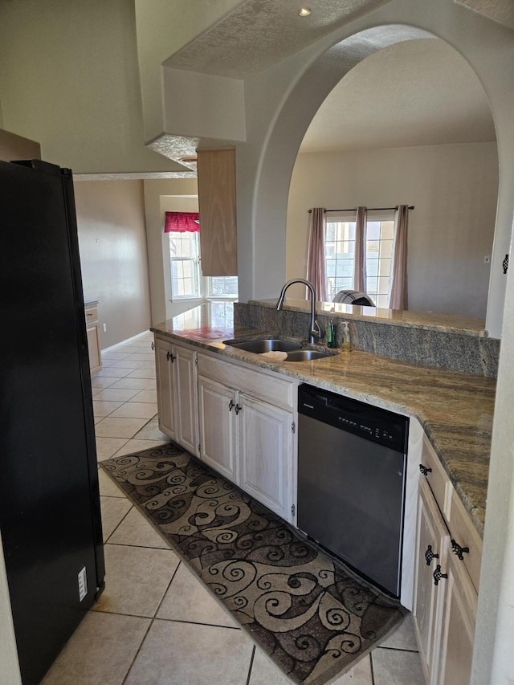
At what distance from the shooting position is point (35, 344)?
4.83 feet

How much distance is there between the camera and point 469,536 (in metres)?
1.04

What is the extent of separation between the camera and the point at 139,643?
1.70 m

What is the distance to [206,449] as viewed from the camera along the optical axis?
9.51 feet

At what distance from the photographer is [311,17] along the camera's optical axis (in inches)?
88.4

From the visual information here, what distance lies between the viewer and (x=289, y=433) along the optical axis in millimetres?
2182

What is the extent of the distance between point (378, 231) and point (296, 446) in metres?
5.40

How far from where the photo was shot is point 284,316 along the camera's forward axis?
3.12 meters

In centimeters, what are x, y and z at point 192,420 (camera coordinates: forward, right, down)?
(302, -43, 52)

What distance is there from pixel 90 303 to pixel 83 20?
2693mm

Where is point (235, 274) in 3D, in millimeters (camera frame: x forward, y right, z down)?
(3535, -167, -537)

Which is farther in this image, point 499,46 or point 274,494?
point 274,494

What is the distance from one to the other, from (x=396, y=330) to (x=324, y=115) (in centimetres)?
355

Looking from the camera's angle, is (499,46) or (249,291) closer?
(499,46)

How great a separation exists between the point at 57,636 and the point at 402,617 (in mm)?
1315

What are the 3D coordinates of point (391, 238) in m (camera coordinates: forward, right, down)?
(6.76, 2.02, -1.56)

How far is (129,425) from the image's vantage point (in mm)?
3912

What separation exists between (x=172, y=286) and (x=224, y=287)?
1.05 meters

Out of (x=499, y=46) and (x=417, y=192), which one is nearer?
(x=499, y=46)

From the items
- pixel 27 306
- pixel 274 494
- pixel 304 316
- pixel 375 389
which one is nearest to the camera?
pixel 27 306

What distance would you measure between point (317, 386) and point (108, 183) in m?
5.73

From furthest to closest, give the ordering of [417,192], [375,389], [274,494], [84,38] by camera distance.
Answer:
[417,192] > [84,38] > [274,494] > [375,389]

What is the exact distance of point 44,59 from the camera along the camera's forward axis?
3936 millimetres
